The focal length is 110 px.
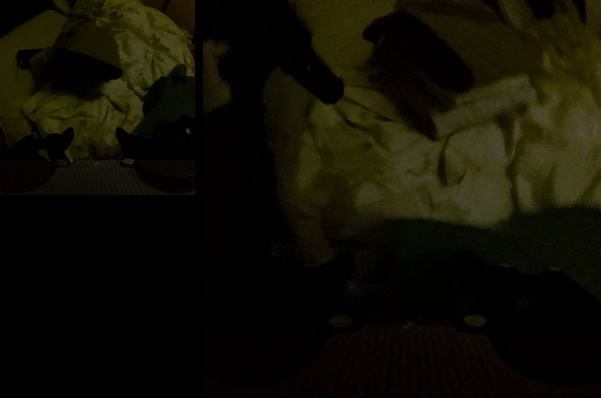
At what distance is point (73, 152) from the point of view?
240mm

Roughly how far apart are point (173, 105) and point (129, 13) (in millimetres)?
453

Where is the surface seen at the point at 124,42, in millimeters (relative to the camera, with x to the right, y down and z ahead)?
(99, -206, 374)

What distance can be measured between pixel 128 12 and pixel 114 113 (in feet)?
1.58

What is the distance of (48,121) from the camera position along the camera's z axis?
0.24 meters

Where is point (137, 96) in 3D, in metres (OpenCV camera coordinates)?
(0.121, -0.005, 0.328)

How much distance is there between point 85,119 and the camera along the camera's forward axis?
10.57 inches

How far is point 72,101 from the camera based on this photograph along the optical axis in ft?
0.91

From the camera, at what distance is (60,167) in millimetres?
54

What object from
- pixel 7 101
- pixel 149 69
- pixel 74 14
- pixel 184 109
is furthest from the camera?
pixel 74 14

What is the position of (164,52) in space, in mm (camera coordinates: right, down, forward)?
(328, -225, 448)

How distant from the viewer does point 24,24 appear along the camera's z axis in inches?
14.09

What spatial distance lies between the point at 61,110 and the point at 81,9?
61.2 cm

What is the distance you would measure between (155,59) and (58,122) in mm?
411

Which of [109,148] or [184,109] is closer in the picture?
[109,148]

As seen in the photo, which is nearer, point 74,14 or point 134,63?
point 134,63

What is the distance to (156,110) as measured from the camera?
29.9cm

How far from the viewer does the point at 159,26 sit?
0.53 m

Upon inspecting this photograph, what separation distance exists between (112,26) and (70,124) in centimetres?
42.4

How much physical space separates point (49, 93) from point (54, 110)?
0.04 m

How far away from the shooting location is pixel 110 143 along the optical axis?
247 mm

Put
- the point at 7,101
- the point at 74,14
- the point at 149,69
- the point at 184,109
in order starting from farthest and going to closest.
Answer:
the point at 74,14 > the point at 149,69 > the point at 184,109 > the point at 7,101
